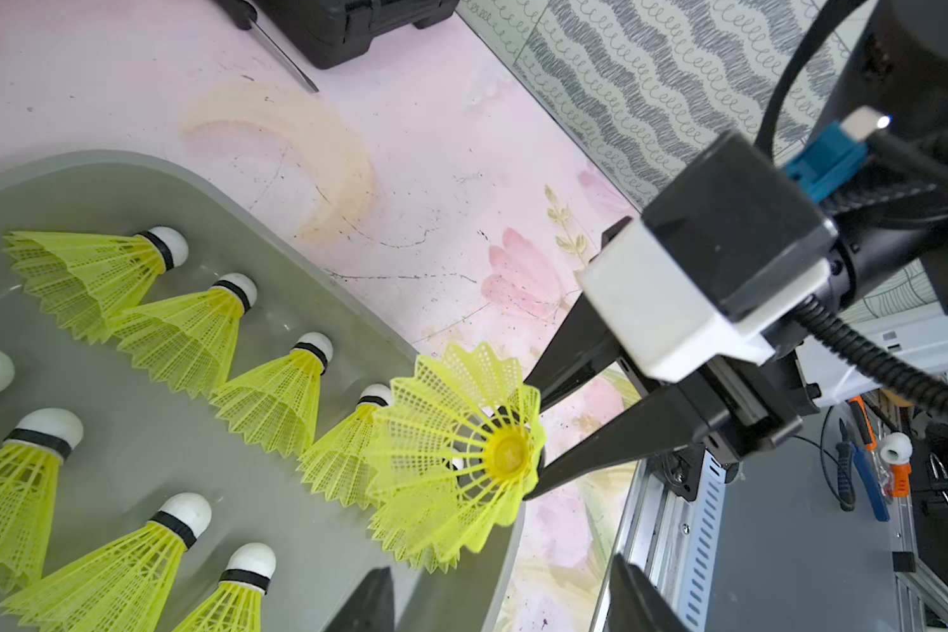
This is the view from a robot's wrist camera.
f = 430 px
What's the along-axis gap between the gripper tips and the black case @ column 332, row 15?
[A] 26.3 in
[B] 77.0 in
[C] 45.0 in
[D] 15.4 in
[D]
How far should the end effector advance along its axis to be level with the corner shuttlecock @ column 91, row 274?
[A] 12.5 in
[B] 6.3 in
[B]
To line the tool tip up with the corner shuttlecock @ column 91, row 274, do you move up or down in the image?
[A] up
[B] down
[A]
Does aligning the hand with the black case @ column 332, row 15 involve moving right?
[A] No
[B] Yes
[A]
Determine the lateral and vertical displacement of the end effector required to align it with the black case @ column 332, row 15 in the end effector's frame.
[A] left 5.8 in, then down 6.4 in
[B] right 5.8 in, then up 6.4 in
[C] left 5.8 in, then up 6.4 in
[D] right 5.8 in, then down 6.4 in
[C]
